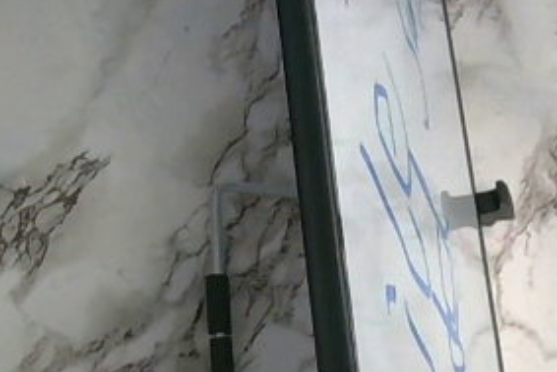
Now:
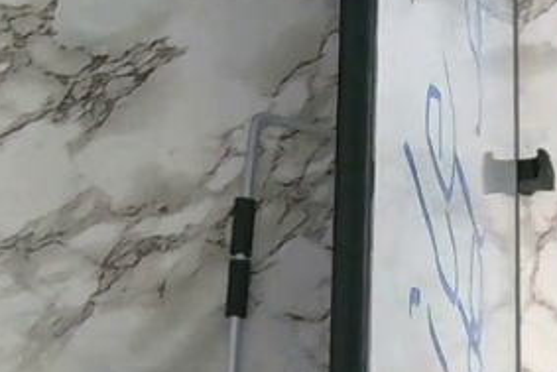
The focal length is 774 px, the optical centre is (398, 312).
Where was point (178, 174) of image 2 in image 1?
[133, 293]
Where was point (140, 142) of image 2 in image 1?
[86, 271]
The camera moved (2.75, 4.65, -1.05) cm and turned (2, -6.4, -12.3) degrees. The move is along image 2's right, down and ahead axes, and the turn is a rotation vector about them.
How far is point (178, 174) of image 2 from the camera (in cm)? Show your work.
Same point in image 1: (133, 293)
Lens distortion: small
Without the rotation = (133, 293) rotated by (-2, 6.4, 12.3) degrees = (233, 275)
Disparity in y = 275 - 174 = 101 px
Pixels from centre = 275 - 312 = -37 px
Depth = (focal length * move down - pixels from centre * move ahead) / disparity = (774 * 4.65 - (-37) * (-1.05)) / 101 = (3599.1 - 38.85) / 101 = 3560.25 / 101 = 35.2 cm
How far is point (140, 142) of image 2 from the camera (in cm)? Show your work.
Same point in image 1: (86, 271)
Lens distortion: small
Without the rotation = (86, 271) rotated by (-2, 6.4, 12.3) degrees = (195, 245)
Disparity in y = 245 - 142 = 103 px
Pixels from centre = 245 - 312 = -67 px
Depth = (focal length * move down - pixels from centre * move ahead) / disparity = (774 * 4.65 - (-67) * (-1.05)) / 103 = (3599.1 - 70.35) / 103 = 3528.75 / 103 = 34.3 cm
